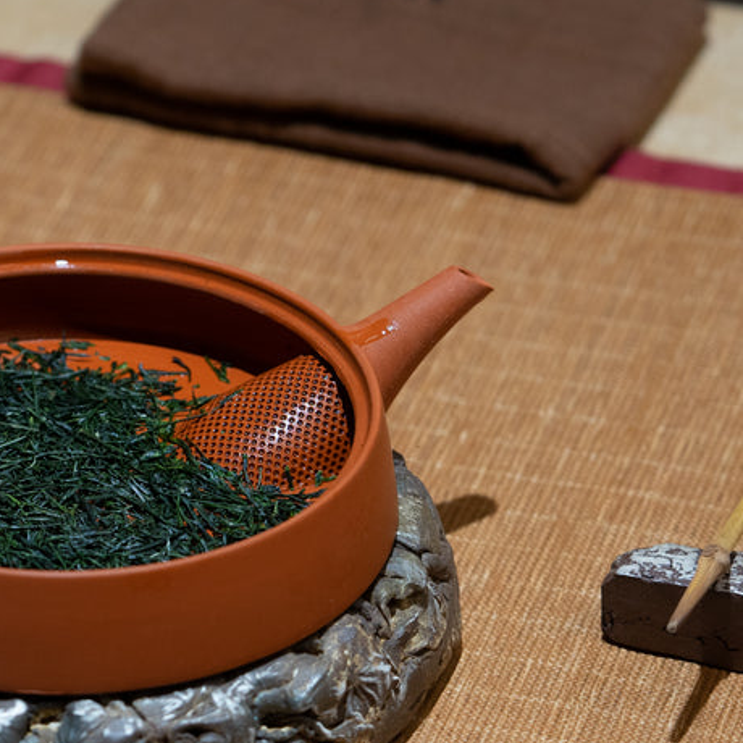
Between the brown folded cloth and the clay mesh strainer, which is at greater depth?
(1) the clay mesh strainer (2) the brown folded cloth
=> (2)
